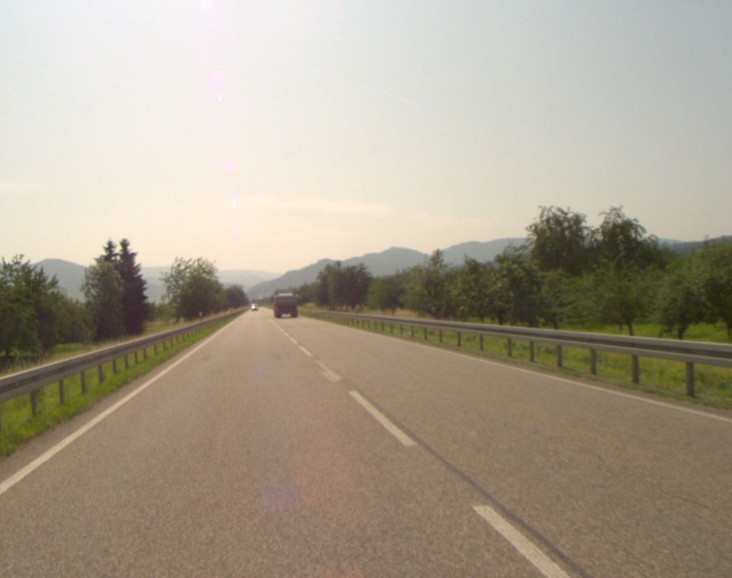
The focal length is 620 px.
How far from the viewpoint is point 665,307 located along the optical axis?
120ft

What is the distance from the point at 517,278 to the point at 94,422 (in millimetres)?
23045

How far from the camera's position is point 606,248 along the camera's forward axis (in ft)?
256

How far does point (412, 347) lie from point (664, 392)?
395 inches

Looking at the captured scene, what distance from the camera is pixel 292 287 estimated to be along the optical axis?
249 feet

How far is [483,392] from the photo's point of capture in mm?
11312

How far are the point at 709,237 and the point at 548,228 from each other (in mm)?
38815

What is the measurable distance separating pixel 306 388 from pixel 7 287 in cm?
4987

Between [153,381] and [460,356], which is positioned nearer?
[153,381]

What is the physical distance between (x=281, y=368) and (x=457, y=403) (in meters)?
6.68

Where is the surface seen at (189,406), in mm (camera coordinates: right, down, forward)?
(-3035, 2000, 10119)

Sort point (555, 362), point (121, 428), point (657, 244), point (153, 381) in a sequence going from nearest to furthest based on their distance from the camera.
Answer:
point (121, 428) → point (153, 381) → point (555, 362) → point (657, 244)

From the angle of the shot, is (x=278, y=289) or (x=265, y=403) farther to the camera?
(x=278, y=289)

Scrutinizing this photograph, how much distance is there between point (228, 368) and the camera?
16.0 m

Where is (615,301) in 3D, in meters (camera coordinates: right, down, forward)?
(15.53, 0.94, 44.29)

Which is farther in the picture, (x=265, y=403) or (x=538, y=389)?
(x=538, y=389)

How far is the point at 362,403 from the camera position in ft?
33.3

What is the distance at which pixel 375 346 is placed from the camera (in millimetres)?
22374

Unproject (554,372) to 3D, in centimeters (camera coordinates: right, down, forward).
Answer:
(376, 179, 1396)

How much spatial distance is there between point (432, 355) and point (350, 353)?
2.64m

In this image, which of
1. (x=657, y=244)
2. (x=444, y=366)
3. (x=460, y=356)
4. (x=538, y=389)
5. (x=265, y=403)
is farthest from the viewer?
(x=657, y=244)

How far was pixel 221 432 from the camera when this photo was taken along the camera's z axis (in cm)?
798

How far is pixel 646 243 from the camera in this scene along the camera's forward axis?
7691 centimetres
